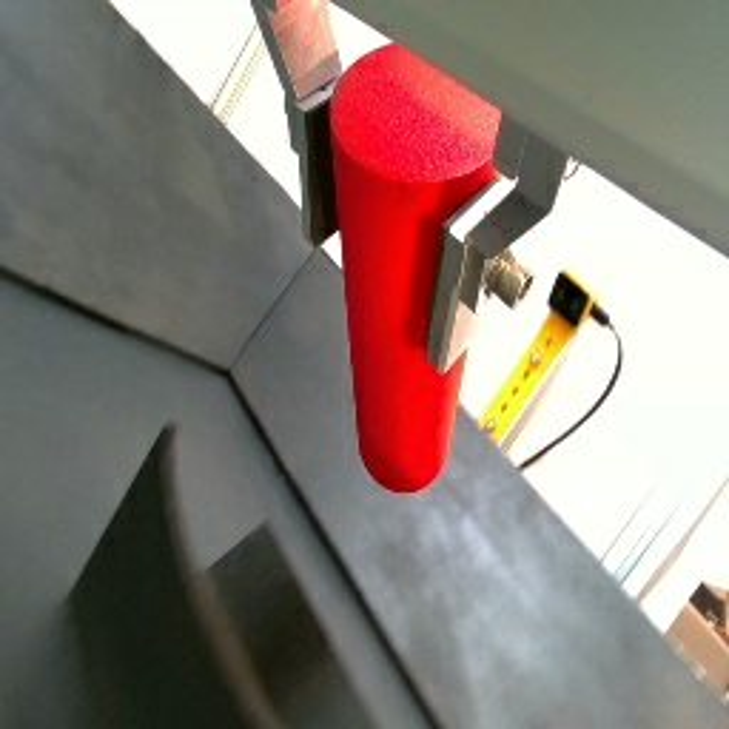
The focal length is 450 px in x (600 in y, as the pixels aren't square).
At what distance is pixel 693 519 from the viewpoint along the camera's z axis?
1.410 feet

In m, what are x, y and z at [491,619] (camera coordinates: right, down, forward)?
(0.113, 0.157, 0.369)

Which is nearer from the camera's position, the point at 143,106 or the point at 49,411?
the point at 49,411

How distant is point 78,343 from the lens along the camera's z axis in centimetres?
33.0

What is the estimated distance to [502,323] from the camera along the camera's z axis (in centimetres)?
60.0

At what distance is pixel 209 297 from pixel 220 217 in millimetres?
70

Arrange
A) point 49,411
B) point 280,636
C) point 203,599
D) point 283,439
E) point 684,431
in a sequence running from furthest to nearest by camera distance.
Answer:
point 684,431 > point 283,439 > point 49,411 > point 280,636 > point 203,599

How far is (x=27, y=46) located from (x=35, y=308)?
0.15 m

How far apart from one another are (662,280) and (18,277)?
2.117 ft

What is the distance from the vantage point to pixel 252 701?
0.466ft

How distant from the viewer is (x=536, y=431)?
55.7cm

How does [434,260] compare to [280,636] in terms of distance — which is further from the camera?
[280,636]

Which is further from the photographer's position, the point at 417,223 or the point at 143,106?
the point at 143,106

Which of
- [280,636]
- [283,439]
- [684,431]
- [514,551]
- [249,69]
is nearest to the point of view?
[280,636]

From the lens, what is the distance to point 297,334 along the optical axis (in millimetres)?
533

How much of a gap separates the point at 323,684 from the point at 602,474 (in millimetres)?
412

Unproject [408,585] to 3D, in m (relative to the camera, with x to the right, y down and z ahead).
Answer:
(0.045, 0.138, 0.377)

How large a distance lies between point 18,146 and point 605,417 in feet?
1.96

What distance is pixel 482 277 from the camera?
4.46 inches

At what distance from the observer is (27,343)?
28.7 centimetres

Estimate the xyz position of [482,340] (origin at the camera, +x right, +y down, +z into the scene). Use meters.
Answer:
(0.172, -0.028, 0.607)

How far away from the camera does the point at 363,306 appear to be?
15.0 centimetres

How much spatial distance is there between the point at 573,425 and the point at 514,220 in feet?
1.54
